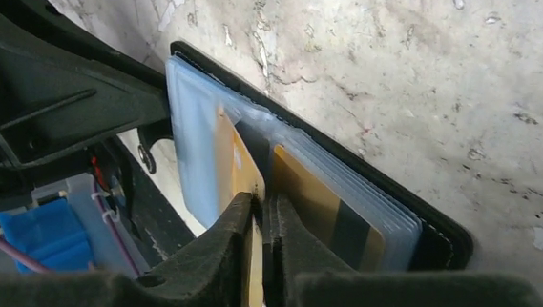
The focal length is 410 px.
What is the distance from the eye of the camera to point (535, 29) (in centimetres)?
7.6

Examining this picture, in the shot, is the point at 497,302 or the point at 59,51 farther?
the point at 59,51

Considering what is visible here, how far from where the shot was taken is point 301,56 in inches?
5.23

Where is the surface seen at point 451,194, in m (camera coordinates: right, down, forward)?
(0.046, 0.010, 0.103)

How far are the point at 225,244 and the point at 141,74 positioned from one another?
5.67 inches

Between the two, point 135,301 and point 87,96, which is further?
point 87,96

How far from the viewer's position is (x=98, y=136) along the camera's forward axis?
207mm

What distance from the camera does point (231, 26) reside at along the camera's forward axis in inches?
6.28

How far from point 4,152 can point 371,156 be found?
7.11 inches

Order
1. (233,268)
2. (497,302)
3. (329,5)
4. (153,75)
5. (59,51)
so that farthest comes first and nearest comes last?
(153,75)
(59,51)
(329,5)
(233,268)
(497,302)

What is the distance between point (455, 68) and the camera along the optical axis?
9.2cm

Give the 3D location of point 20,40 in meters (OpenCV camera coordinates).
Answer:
(-0.112, -0.050, 0.185)

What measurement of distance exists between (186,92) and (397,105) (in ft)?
0.35

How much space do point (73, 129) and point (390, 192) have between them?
16.2cm

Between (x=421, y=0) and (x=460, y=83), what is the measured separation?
2.1 centimetres

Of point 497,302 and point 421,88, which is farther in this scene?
point 421,88

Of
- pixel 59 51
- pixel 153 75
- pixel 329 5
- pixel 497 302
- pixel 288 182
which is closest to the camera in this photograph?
pixel 497 302

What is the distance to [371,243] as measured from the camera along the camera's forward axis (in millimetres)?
115

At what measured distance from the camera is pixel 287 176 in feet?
0.46

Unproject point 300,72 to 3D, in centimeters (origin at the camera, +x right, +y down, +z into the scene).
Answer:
(0.9, -2.6, 13.5)

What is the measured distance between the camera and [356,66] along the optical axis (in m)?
0.12

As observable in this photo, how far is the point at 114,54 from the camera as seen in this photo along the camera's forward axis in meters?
0.21

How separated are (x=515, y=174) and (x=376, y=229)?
0.123 ft
